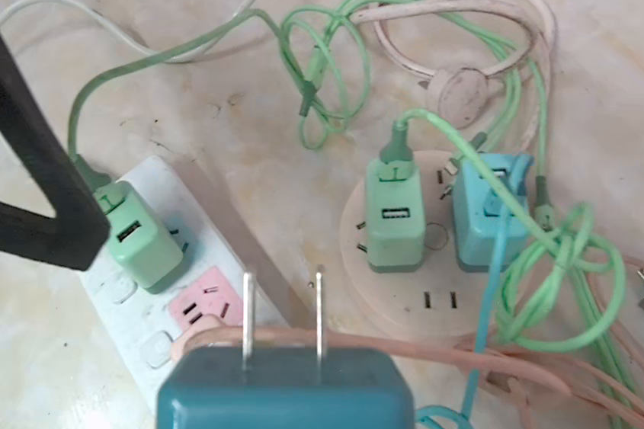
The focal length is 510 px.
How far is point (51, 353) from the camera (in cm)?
30.6
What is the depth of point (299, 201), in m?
0.328
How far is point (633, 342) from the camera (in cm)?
26.4
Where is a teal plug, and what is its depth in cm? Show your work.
Location: (145, 248)
Endpoints: (110, 255), (156, 219)
Span in the image = √((156 - 110)² + (255 - 219)²) = 58 px
True span ≈ 2.7 cm
Depth = focal length · true span / span in the image = 510 · 2.7 / 58 = 23.7 cm
